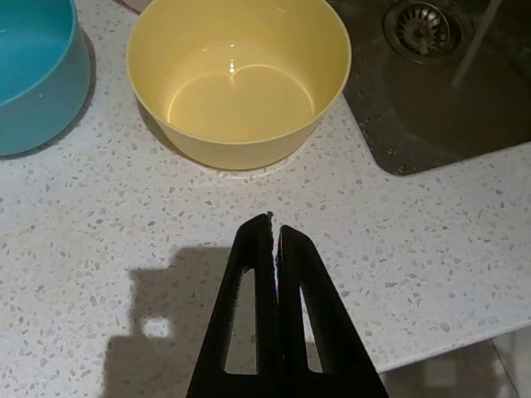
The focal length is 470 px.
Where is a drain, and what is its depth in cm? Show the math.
Pixel: (427, 24)
Edges: (384, 18), (468, 40)
Span in pixels = √((468 − 384)² + (40 − 18)²) = 87 px
Physical span ≈ 5.9 cm
Depth = focal length × physical span / span in pixels = 470 × 5.9 / 87 = 31.9 cm
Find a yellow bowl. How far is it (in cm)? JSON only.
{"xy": [240, 50], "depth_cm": 31.4}
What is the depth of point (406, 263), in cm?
26.7
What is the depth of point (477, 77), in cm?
30.8
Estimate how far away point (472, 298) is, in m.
0.26
